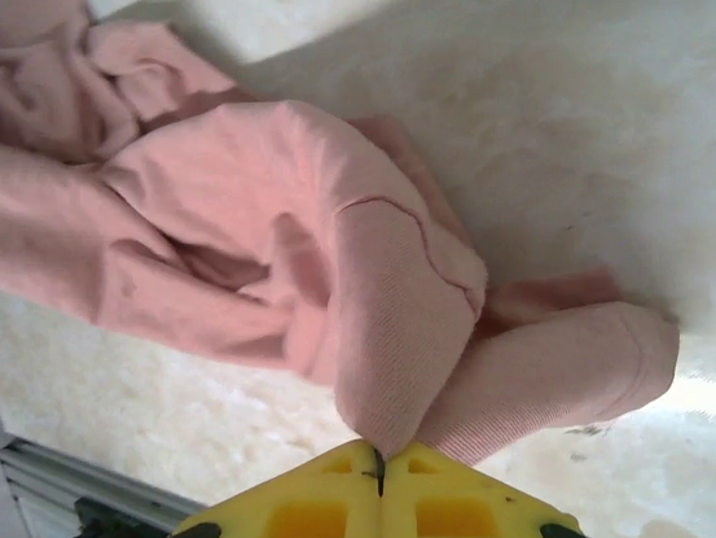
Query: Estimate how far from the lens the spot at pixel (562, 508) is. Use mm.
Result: Estimated at 245 mm.
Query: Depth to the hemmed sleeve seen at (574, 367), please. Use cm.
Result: The camera is 15.7 cm from the hemmed sleeve seen at (574, 367).
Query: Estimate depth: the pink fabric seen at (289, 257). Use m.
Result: The camera is 0.271 m from the pink fabric seen at (289, 257).
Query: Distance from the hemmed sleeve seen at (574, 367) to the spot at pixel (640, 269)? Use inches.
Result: Roughly 2.6 in in a straight line.
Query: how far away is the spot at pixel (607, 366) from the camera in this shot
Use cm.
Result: 16.3 cm.
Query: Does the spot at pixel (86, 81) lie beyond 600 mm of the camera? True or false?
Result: False
